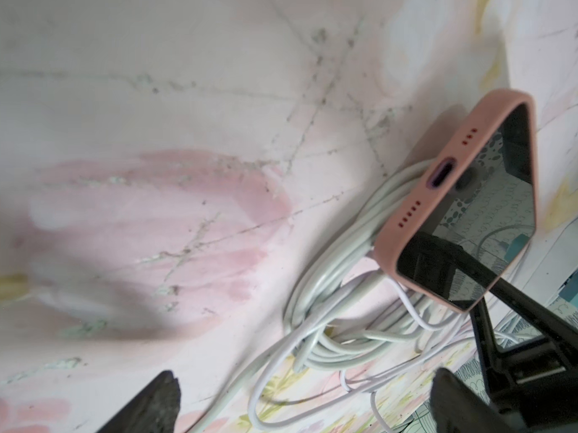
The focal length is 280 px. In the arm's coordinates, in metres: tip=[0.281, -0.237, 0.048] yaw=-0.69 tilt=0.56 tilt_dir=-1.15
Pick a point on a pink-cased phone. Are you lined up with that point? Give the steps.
Pink-cased phone: at (501, 101)
Where the gripper would land: (261, 299)
Gap right in the picture ~ 0.085 m
Gap up in the picture ~ 0.069 m
Picture right, in the arm's axes = (cos(yaw), sin(yaw)) = (cos(-0.69), sin(-0.69)) = (0.771, -0.637)
Picture up, in the arm's axes = (-sin(yaw), cos(yaw)) = (0.637, 0.771)
Move = gap right * picture right + gap up * picture up = 0.085 * (0.771, -0.637) + 0.069 * (0.637, 0.771) = (0.109, -0.001) m
Goal = tip + move = (0.281, -0.237) + (0.109, -0.001) = (0.390, -0.238) m
Length of the move = sqrt(0.109**2 + (-0.001)**2) = 0.109 m
Lined up (within 0.02 m)? 0.109 >= 0.02, so no
